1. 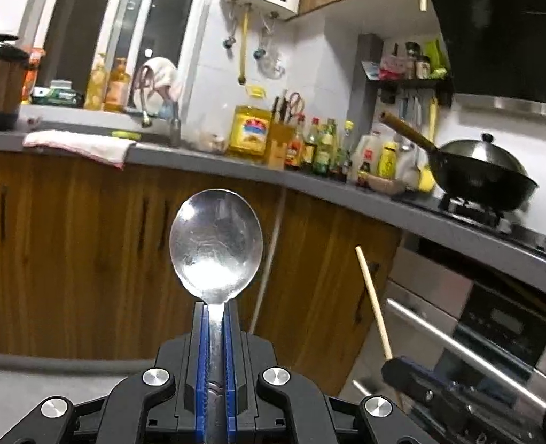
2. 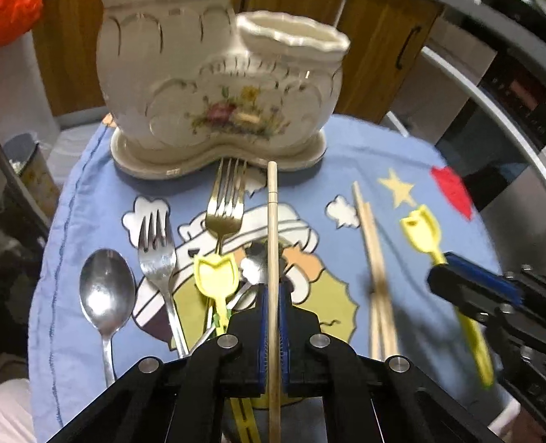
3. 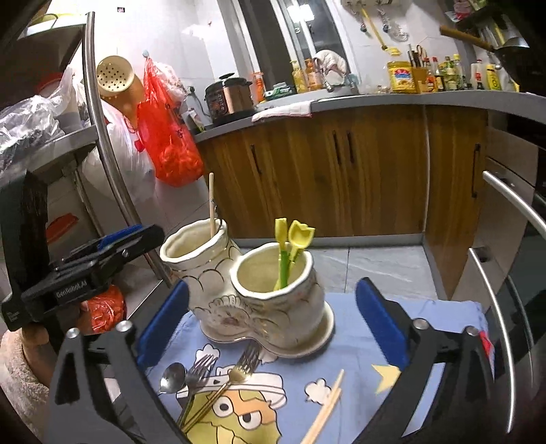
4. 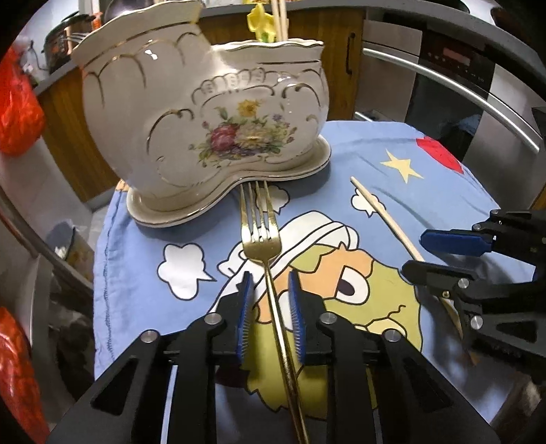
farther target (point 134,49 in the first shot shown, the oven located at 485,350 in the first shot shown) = point 134,49 in the first shot shown
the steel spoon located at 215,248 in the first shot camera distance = 0.132 meters
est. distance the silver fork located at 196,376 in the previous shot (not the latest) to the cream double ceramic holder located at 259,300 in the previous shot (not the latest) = 0.162 meters
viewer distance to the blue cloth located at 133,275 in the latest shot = 0.129 meters
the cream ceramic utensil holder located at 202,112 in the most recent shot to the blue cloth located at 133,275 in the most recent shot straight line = 0.121 meters
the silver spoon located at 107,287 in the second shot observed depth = 0.125 meters
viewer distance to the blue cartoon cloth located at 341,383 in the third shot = 0.170 meters
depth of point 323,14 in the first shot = 1.280 meters
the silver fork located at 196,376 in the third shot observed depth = 0.207 meters
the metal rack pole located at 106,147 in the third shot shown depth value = 0.347 meters
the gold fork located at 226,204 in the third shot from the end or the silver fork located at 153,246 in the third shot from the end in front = the silver fork
